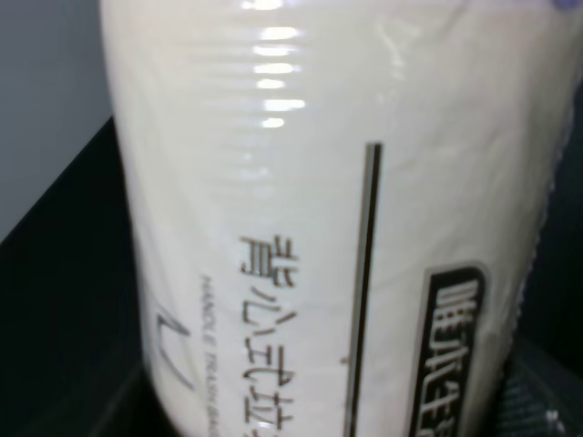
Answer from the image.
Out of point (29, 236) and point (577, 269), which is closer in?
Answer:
point (577, 269)
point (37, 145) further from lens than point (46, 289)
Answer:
Yes
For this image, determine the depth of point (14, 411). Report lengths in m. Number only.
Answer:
0.41
